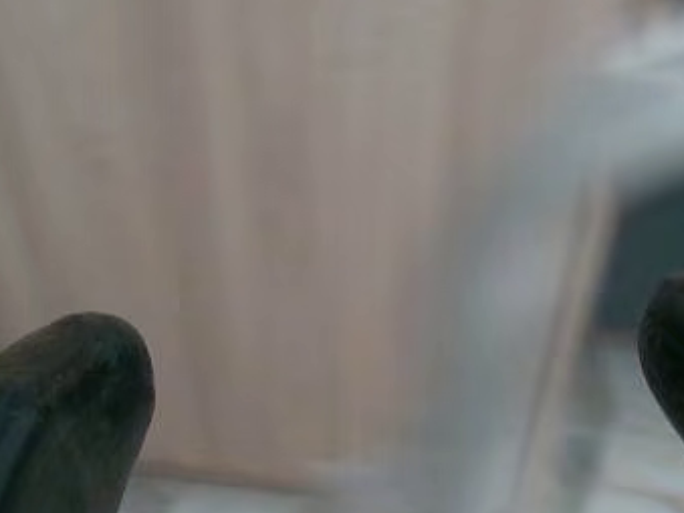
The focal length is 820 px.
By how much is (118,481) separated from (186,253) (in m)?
0.613

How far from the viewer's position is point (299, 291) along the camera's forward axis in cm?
70.0

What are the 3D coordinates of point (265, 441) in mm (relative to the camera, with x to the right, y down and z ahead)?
(-78, 188, 825)

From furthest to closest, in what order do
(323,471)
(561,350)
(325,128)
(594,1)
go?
(323,471) > (561,350) > (325,128) > (594,1)

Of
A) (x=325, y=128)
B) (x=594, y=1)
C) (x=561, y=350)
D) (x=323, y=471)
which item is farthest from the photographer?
(x=323, y=471)

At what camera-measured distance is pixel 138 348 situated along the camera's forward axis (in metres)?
0.100

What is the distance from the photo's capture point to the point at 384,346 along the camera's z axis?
722 millimetres

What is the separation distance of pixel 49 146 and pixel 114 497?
0.609 meters

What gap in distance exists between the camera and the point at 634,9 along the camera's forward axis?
51.7cm

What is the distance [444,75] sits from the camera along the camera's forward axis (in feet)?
1.847

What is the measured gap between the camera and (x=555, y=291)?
2.146ft

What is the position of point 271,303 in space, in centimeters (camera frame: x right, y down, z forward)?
(-6.2, 4.2, 71.3)

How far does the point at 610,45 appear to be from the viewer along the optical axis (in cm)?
53.3

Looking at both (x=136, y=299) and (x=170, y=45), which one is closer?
(x=170, y=45)

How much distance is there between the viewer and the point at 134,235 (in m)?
0.691

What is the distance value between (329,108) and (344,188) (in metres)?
0.067

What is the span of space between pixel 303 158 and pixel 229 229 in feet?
0.313

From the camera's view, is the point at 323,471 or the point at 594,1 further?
the point at 323,471

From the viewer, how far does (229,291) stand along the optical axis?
28.07 inches

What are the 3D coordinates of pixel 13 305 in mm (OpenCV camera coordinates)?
(-313, 47, 768)

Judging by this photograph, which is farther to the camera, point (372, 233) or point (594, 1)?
point (372, 233)

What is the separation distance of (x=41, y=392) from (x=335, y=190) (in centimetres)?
56.4

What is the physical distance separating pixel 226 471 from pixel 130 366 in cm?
80.4
